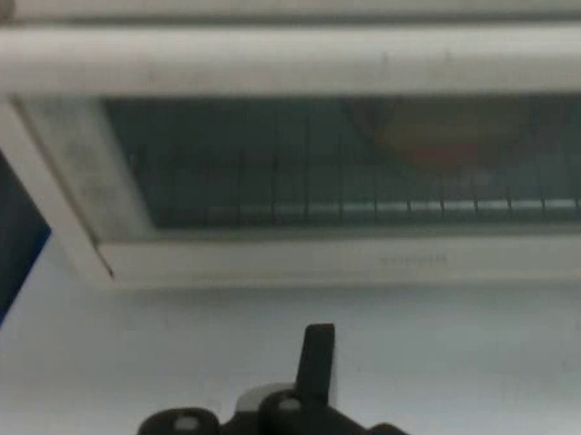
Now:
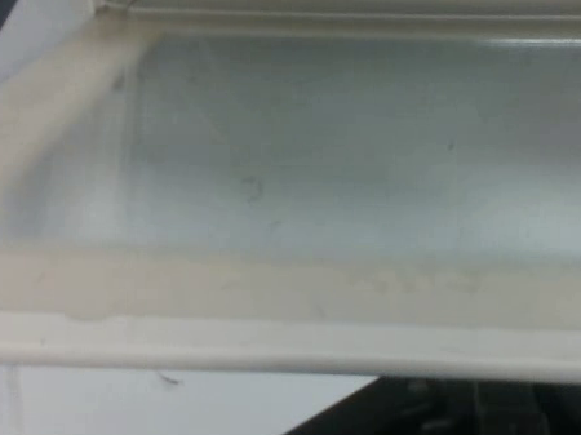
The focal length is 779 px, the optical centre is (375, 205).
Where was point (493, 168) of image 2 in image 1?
[393, 374]
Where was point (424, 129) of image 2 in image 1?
[342, 347]
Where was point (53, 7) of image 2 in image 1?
[66, 267]
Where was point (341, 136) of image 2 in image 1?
[282, 355]
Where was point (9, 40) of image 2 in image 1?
[32, 294]
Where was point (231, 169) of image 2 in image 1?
[201, 385]
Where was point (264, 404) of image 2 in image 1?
out of view
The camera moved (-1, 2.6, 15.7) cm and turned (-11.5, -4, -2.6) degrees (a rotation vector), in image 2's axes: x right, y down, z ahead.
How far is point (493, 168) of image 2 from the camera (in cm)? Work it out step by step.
In image 1: (393, 374)
Lens distortion: small
Corrected for the turn = (393, 374) rotated by (11.5, 4, 2.6) degrees = (443, 217)
Parallax in x = 443 - 493 = -50 px
Pixels from centre = 443 - 375 = 68 px
Depth = (focal length · move right - pixels from centre · move ahead) / parallax = (779 · (-1) - 68 · 15.7) / (-50) = (-779 - 1067.6) / (-50) = -1846.6 / (-50) = 36.9 cm
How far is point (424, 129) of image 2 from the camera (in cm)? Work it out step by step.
In image 1: (342, 347)
Lens distortion: small
Corrected for the turn = (342, 347) rotated by (11.5, 4, 2.6) degrees = (394, 189)
Parallax in y = 189 - 129 = 60 px
Pixels from centre = 189 - 205 = -16 px
Depth = (focal length · move down - pixels from centre · move ahead) / parallax = (779 · 2.6 - (-16) · 15.7) / 60 = (2025.4 - (-251.2)) / 60 = 2276.6 / 60 = 37.9 cm
